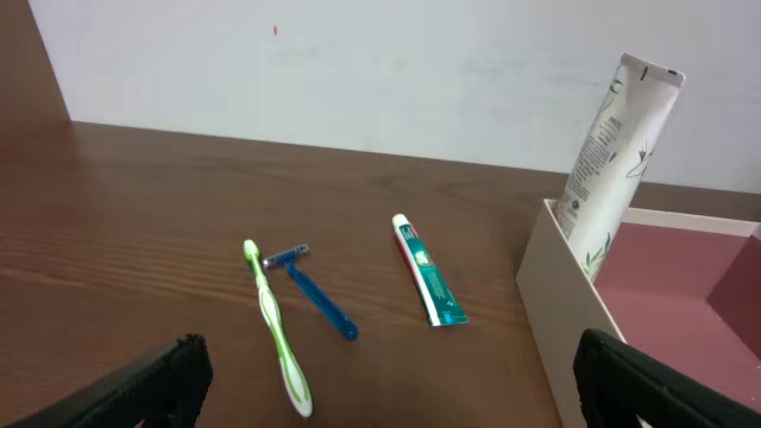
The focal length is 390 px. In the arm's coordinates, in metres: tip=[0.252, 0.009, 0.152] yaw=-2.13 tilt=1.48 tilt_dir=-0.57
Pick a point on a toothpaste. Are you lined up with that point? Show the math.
Toothpaste: pixel (440, 302)
Going straight down, the gripper lands: below the picture
Offset right in the picture ≈ 0.065 m
Offset up in the picture ≈ 0.177 m
Picture right, in the arm's axes = (cos(yaw), sin(yaw)) = (cos(-2.13), sin(-2.13)) = (-0.531, -0.848)
Picture up, in the arm's axes = (-sin(yaw), cos(yaw)) = (0.848, -0.531)
Move = offset right × picture right + offset up × picture up = 0.065 × (-0.531, -0.848) + 0.177 × (0.848, -0.531) = (0.116, -0.149) m
New position = tip + move = (0.252, 0.009) + (0.116, -0.149) = (0.368, -0.140) m
Distance to move = √(0.116² + (-0.149)²) = 0.189 m
Lined up (within 0.02 m)? 0.189 ≥ 0.02, so no
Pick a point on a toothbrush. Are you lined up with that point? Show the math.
Toothbrush: pixel (294, 381)
Going straight down, the gripper lands: below the picture
Offset right in the picture ≈ -0.043 m
Offset up in the picture ≈ 0.095 m
Picture right, in the arm's axes = (cos(yaw), sin(yaw)) = (cos(-2.13), sin(-2.13)) = (-0.531, -0.848)
Picture up, in the arm's axes = (-sin(yaw), cos(yaw)) = (0.848, -0.531)
Move = offset right × picture right + offset up × picture up = -0.043 × (-0.531, -0.848) + 0.095 × (0.848, -0.531) = (0.103, -0.014) m
New position = tip + move = (0.252, 0.009) + (0.103, -0.014) = (0.355, -0.005) m
Distance to move = √(0.103² + (-0.014)²) = 0.104 m
Lined up (within 0.02 m)? 0.104 ≥ 0.02, so no
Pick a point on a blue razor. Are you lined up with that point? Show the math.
Blue razor: pixel (283, 259)
Going straight down, the gripper lands: below the picture
Offset right in the picture ≈ -0.079 m
Offset up in the picture ≈ 0.228 m
Picture right, in the arm's axes = (cos(yaw), sin(yaw)) = (cos(-2.13), sin(-2.13)) = (-0.531, -0.848)
Picture up, in the arm's axes = (-sin(yaw), cos(yaw)) = (0.848, -0.531)
Move = offset right × picture right + offset up × picture up = -0.079 × (-0.531, -0.848) + 0.228 × (0.848, -0.531) = (0.235, -0.054) m
New position = tip + move = (0.252, 0.009) + (0.235, -0.054) = (0.487, -0.045) m
Distance to move = √(0.235² + (-0.054)²) = 0.241 m
Lined up (within 0.02 m)? 0.241 ≥ 0.02, so no
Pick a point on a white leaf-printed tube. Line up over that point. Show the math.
White leaf-printed tube: pixel (646, 85)
Going straight down, the gripper lands: below the picture
Offset right in the picture ≈ 0.163 m
Offset up in the picture ≈ 0.184 m
Picture right, in the arm's axes = (cos(yaw), sin(yaw)) = (cos(-2.13), sin(-2.13)) = (-0.531, -0.848)
Picture up, in the arm's axes = (-sin(yaw), cos(yaw)) = (0.848, -0.531)
Move = offset right × picture right + offset up × picture up = 0.163 × (-0.531, -0.848) + 0.184 × (0.848, -0.531) = (0.069, -0.236) m
New position = tip + move = (0.252, 0.009) + (0.069, -0.236) = (0.321, -0.227) m
Distance to move = √(0.069² + (-0.236)²) = 0.246 m
Lined up to begin with (within 0.02 m)? 0.246 ≥ 0.02, so no
